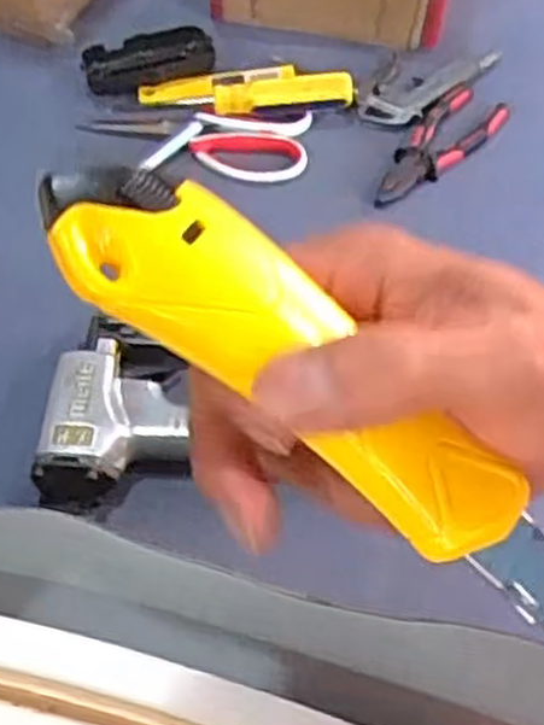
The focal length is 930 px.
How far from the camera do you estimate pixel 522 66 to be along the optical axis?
0.810 meters

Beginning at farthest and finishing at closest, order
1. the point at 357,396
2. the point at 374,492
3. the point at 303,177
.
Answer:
the point at 303,177 → the point at 374,492 → the point at 357,396

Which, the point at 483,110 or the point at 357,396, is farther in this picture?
the point at 483,110

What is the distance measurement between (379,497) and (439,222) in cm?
53.2

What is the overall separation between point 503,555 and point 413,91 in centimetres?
61.8

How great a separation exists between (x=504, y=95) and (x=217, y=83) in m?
0.247

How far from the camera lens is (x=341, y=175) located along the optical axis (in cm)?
73.1

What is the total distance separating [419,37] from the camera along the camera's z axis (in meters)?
0.823

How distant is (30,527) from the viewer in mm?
340

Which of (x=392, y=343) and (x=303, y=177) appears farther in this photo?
(x=303, y=177)

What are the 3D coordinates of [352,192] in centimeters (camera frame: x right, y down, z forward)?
(6.4, -13.4, 72.7)

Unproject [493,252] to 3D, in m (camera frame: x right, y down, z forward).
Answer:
(0.176, -0.087, 0.732)

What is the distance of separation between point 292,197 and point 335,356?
540 millimetres

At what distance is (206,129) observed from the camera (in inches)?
29.63

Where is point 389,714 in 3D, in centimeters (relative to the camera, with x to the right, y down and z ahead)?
(4.4, 13.0, 35.0)

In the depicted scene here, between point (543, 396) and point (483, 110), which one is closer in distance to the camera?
point (543, 396)

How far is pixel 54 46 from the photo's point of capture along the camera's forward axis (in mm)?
816

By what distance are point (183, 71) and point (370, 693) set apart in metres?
0.583

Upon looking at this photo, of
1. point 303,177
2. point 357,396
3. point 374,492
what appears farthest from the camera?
point 303,177

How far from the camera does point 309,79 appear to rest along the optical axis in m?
0.741

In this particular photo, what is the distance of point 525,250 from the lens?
73.0cm

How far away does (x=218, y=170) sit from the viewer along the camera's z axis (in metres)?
0.734

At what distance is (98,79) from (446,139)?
29.9 cm
